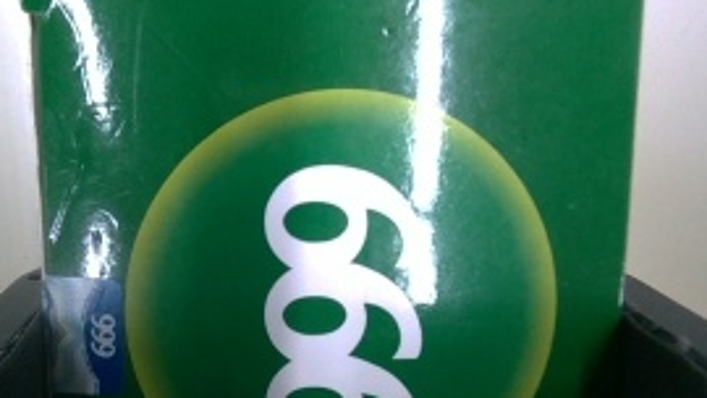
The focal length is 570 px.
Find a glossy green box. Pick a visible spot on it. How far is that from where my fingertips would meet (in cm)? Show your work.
Where the fingertips would meet: pixel (316, 292), depth: about 11.2 cm
Glossy green box: pixel (333, 142), depth: about 6.9 cm
Forward = object depth - fingertip depth = 6.9 - 11.2 = -4.3 cm
Right of the fingertips: about -0.1 cm
Down from the fingertips: about -2.1 cm
Total distance = sqrt(forward^2 + right^2 + down^2) = sqrt((-4.3)^2 + (-0.1)^2 + (-2.1)^2) = 4.8 cm
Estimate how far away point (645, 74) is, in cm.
20.0
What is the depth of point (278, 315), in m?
0.071
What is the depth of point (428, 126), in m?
0.069
